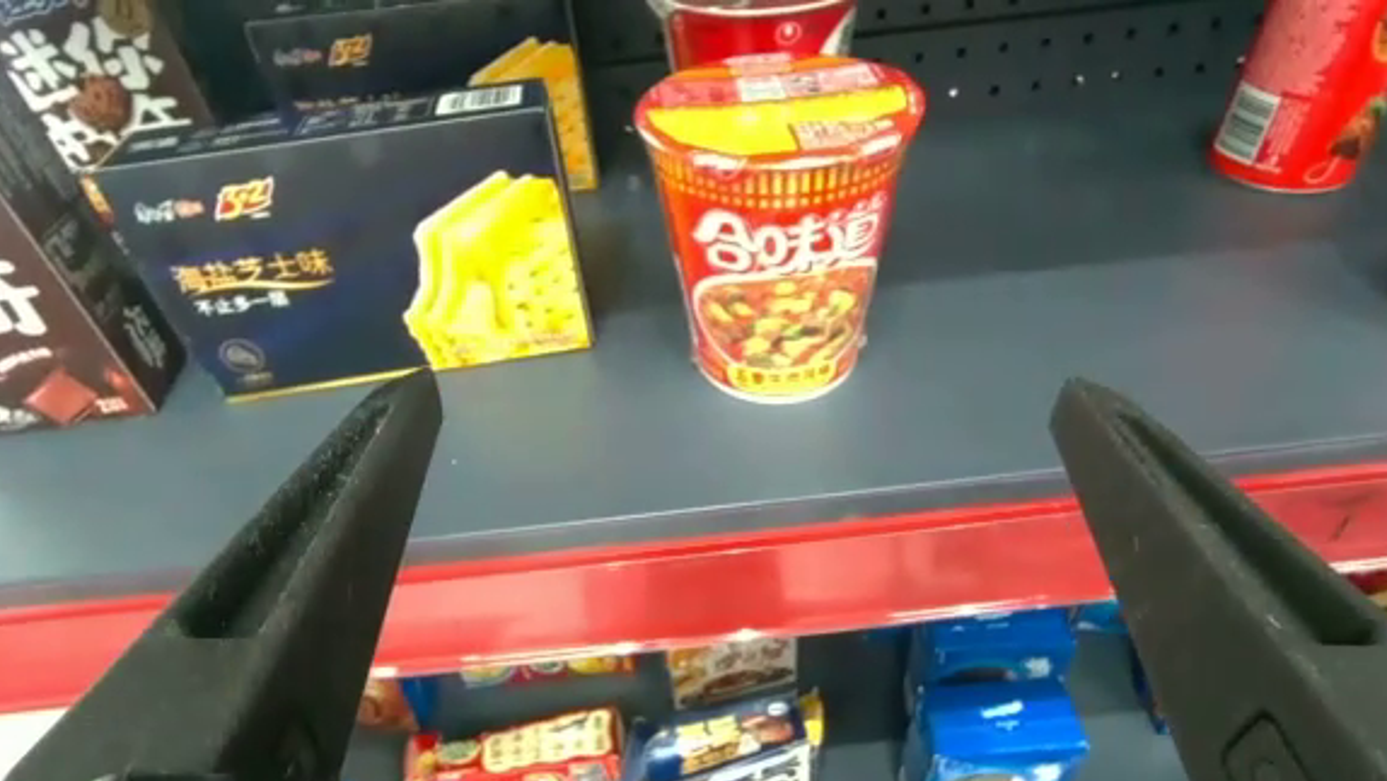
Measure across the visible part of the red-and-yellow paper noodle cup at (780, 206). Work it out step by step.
Physical size ≈ 12.2 cm
Edge pixels: (780, 64), (780, 400)
Size in pixels = 400 - 64 = 336 px
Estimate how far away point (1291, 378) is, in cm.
30.7
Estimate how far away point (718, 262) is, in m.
0.267
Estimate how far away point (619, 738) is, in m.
0.572
